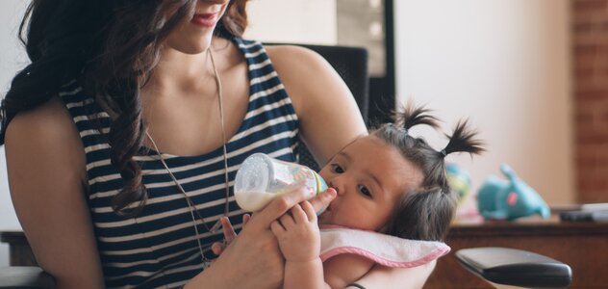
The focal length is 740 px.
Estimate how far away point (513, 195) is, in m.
2.00
